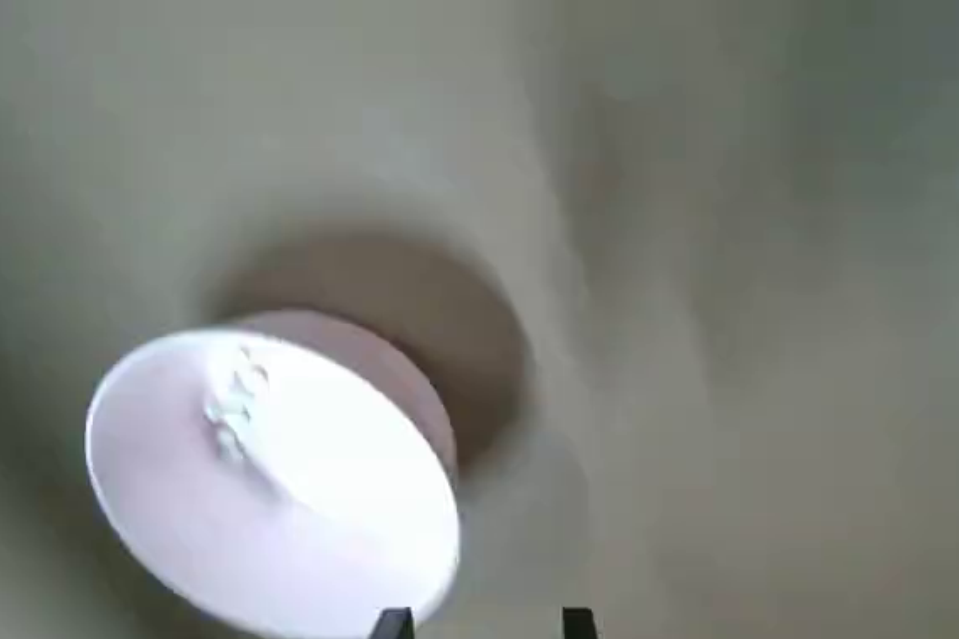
In the gripper's frame, what is the left/right and up/down move toward the pink bowl seen at (273, 489) (millimetres)? A rough figure will do. Digits only. Positive means right and up. -> (-90, +11)
How far must the end effector move forward until its tips are level with the pink bowl seen at (273, 489) (millimetres)? A rough figure will do. Digits only. -> 98
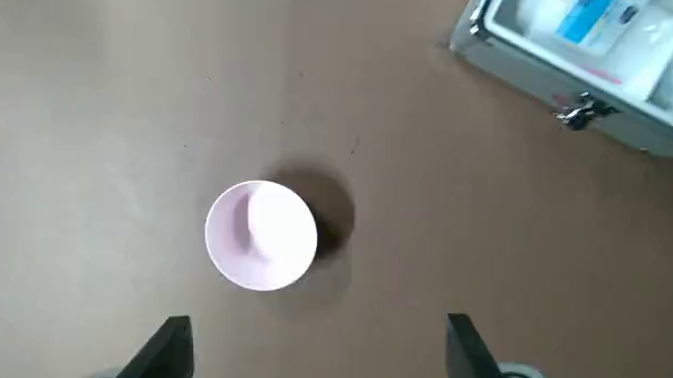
In the gripper's frame, what is the left/right and up/down move toward the grey hinged case seen at (613, 10) (millimetres)? A rough figure will do. Digits only. Positive means right and up. -> (+222, +158)
How far must the end effector move forward until its tips are level with the bowl seen at (262, 233) (millimetres)? A rough figure will do. Digits only. -> 335
